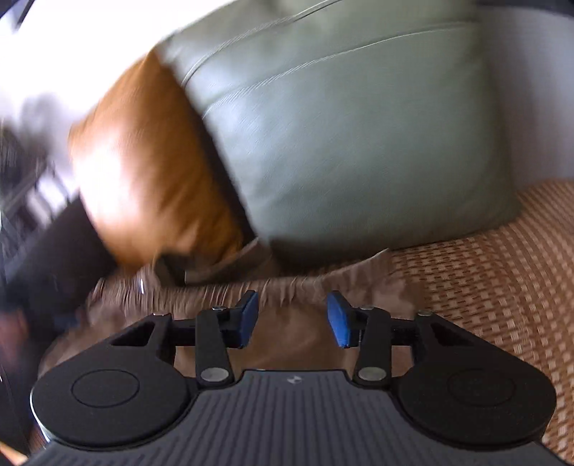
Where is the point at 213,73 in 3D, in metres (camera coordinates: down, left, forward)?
(-0.196, 0.094, 0.264)

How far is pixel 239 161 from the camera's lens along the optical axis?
0.327 metres

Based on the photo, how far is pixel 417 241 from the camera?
0.979 ft

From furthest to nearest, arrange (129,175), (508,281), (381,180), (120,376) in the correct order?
(129,175), (381,180), (508,281), (120,376)

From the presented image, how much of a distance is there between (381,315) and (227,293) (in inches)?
9.63

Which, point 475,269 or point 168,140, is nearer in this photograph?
point 475,269

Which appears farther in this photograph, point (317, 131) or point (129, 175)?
point (129, 175)

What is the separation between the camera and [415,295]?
0.775ft

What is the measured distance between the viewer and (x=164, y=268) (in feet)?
1.171

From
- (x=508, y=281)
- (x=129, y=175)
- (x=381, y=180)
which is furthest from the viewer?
(x=129, y=175)

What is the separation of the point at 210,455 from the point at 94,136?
1.760 feet

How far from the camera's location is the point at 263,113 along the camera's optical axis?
10.62 inches

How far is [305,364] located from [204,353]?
18.4 cm

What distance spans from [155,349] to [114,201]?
476 millimetres

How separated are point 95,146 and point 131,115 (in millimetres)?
136

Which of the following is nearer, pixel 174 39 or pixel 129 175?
pixel 174 39

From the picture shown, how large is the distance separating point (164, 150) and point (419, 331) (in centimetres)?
39.9

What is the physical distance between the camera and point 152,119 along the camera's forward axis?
1.080 ft

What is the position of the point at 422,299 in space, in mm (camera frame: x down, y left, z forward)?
(58, -124, 230)

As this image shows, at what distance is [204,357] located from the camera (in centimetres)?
6.5

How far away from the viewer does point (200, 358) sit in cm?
6.4

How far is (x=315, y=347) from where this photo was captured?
0.237 meters

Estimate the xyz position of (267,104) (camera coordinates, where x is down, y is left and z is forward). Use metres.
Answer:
(-0.144, 0.028, 0.261)
